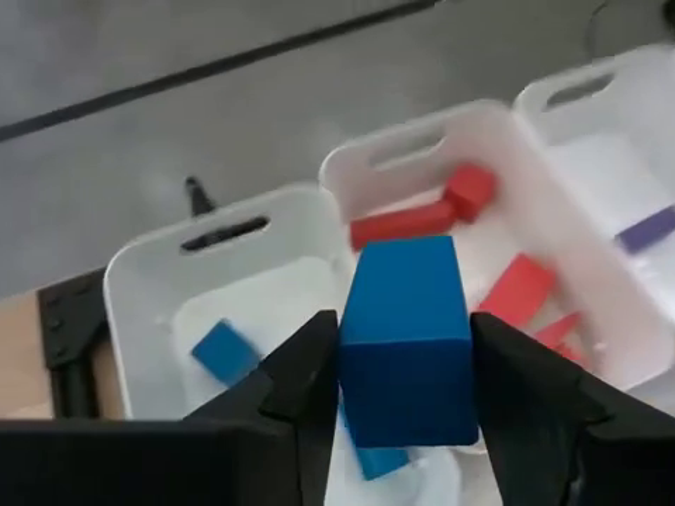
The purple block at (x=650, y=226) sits 31.8 centimeters from the camera.
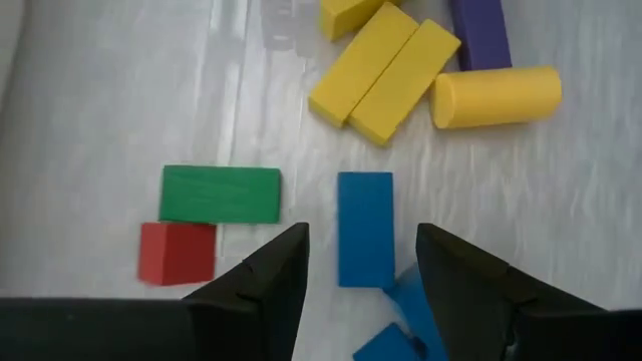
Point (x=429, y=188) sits 18.8 centimeters from the camera.
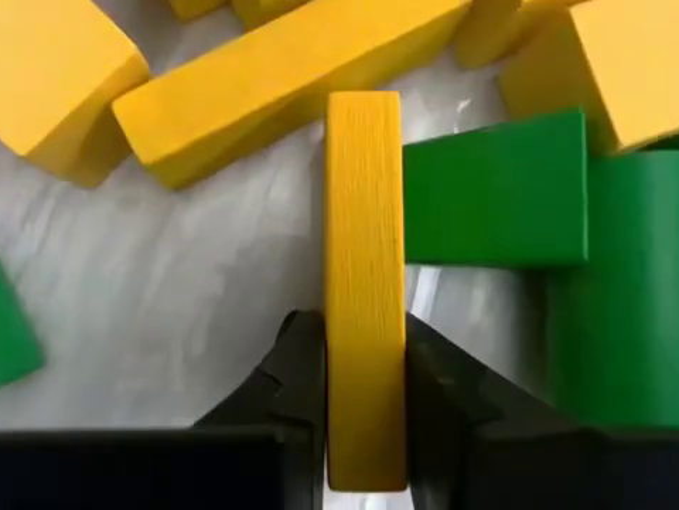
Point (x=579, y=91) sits 9.4 centimeters from the camera.
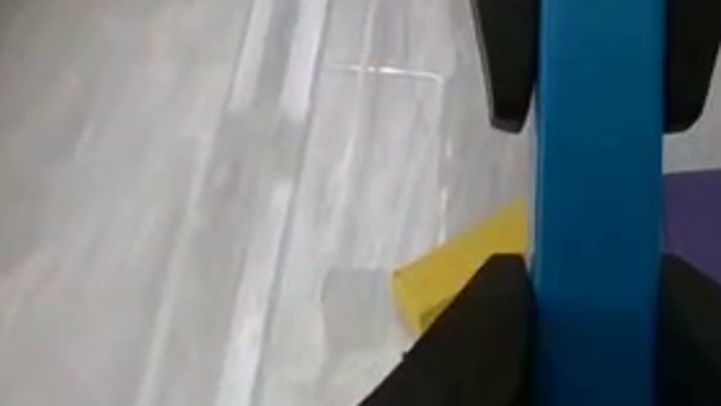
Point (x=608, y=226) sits 8.9 centimeters from the camera.
